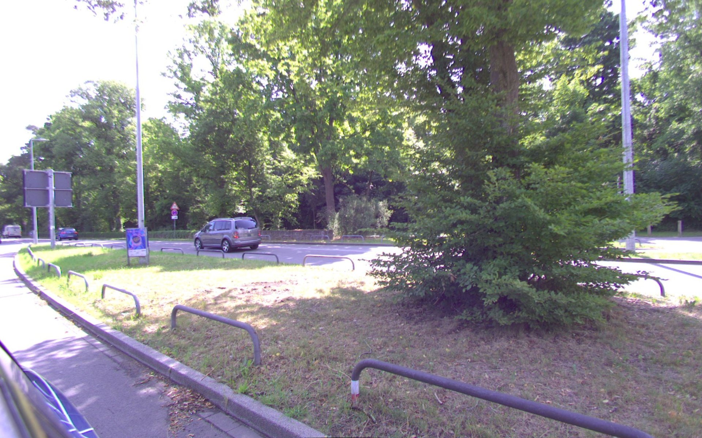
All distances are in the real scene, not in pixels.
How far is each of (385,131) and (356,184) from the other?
38.9 meters

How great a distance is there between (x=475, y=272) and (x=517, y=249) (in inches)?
32.0

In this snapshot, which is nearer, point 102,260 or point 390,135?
point 390,135

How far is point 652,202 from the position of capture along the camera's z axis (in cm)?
409

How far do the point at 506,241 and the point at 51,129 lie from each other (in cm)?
6632

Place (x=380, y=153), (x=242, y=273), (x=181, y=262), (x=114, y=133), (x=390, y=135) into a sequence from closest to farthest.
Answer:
1. (x=390, y=135)
2. (x=242, y=273)
3. (x=181, y=262)
4. (x=380, y=153)
5. (x=114, y=133)

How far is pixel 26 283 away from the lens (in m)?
9.71

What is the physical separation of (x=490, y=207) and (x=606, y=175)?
1.57m

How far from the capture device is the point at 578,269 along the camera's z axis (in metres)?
3.74

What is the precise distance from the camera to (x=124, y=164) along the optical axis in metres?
50.8

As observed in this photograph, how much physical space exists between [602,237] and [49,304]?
9231 millimetres

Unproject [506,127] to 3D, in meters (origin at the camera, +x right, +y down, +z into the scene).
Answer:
(1.85, -1.00, 4.19)

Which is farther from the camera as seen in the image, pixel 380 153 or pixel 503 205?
pixel 380 153

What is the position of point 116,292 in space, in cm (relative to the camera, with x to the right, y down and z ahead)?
(-460, 146, 731)

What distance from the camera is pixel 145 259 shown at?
12577 mm

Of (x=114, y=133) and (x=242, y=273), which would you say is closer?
(x=242, y=273)

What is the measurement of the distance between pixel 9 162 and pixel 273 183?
78857mm

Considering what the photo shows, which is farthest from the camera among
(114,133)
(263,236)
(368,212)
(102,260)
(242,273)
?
(114,133)

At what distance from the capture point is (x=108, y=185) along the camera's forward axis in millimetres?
49998

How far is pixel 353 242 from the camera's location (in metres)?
22.6

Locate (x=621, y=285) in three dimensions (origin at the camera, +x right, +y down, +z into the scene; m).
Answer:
(3.00, 0.72, 3.98)

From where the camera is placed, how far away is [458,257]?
15.2 ft

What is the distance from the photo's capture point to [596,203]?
3.68 metres
